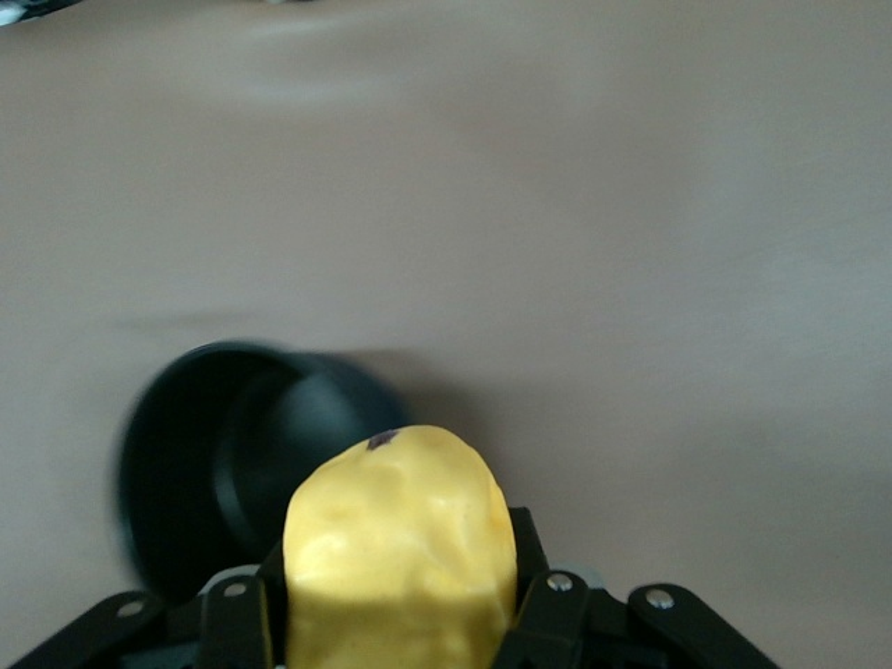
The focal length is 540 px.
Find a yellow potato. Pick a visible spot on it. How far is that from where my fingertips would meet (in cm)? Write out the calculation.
Where the fingertips would meet: pixel (413, 533), depth ≈ 16.4 cm
Yellow potato: pixel (396, 549), depth ≈ 12.1 cm
Forward = object depth - fingertip depth = 12.1 - 16.4 = -4.3 cm
Right of the fingertips ≈ -0.1 cm
Down from the fingertips ≈ -1.2 cm
Straight-line distance = √(forward² + right² + down²) = √((-4.3)² + (-0.1)² + (-1.2)²) = 4.5 cm
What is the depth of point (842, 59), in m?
0.29
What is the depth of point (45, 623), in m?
0.43
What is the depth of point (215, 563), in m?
0.36
